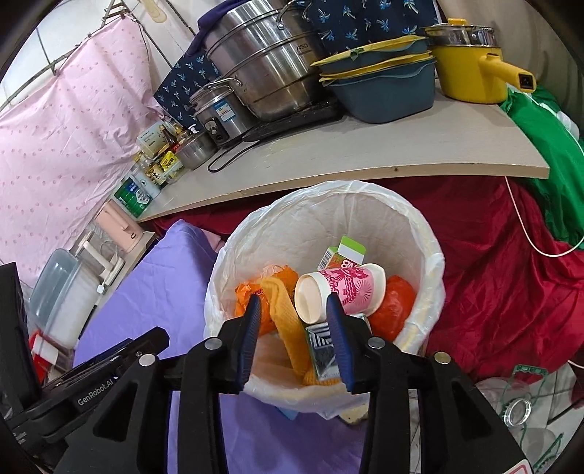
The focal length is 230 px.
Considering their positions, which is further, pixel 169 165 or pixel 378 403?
pixel 169 165

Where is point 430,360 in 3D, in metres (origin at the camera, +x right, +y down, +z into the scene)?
(0.051, 0.043, 0.065)

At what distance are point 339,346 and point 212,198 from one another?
454 millimetres

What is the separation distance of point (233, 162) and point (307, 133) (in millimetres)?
228

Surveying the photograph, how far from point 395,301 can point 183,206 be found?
0.56 metres

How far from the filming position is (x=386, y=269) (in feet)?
1.02

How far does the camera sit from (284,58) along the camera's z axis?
37.0 centimetres

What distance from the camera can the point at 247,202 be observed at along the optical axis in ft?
1.92

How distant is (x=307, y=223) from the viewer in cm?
32.3

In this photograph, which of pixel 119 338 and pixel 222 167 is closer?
pixel 119 338

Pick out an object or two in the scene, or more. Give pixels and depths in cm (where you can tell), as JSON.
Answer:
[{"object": "white bag", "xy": [420, 226], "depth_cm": 18.1}, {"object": "orange foam net", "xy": [288, 321]}, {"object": "yellow pot", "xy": [471, 73]}, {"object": "pink paper cup", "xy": [339, 288]}, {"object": "green carton", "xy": [347, 252], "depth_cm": 28.2}]

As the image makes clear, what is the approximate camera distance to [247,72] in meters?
0.39

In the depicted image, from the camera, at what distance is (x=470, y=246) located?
388mm

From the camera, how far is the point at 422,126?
278 millimetres

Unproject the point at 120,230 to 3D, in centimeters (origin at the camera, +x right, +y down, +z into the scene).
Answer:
(-76.4, -6.5, 78.3)

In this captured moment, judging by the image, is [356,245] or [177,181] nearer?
[356,245]

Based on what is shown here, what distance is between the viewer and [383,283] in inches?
9.12

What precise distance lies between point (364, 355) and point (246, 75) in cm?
55.4
